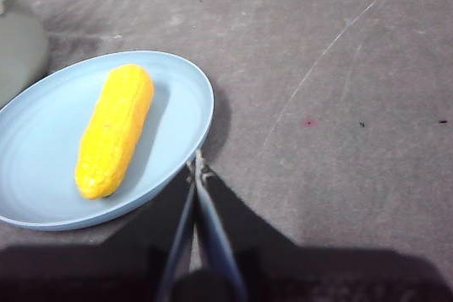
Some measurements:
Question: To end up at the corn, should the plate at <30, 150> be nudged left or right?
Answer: right

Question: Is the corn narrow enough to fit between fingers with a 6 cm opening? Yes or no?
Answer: yes

